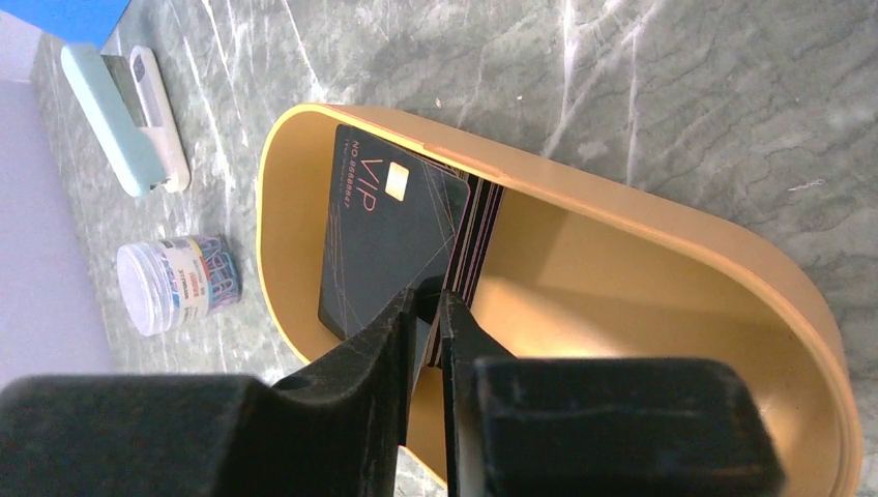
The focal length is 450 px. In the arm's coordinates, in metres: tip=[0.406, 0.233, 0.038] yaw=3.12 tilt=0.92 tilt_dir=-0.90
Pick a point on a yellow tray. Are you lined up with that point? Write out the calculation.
Yellow tray: pixel (623, 276)
Going straight down, the gripper lands at: (474, 285)
Offset right in the image ≈ 0.053 m
Offset up in the image ≈ 0.012 m
Image right, in the arm's axes = (cos(yaw), sin(yaw)) = (cos(3.12), sin(3.12)) = (-1.000, 0.022)
Image up, in the arm's axes = (-sin(yaw), cos(yaw)) = (-0.022, -1.000)
Move = offset right · image right + offset up · image up = 0.053 · (-1.000, 0.022) + 0.012 · (-0.022, -1.000) = (-0.053, -0.011) m
Target = tip + move = (0.406, 0.233) + (-0.053, -0.011) = (0.353, 0.222) m
Distance to move = √((-0.053)² + (-0.011)²) = 0.054 m
Lined up (within 0.02 m)? 0.054 ≥ 0.02, so no
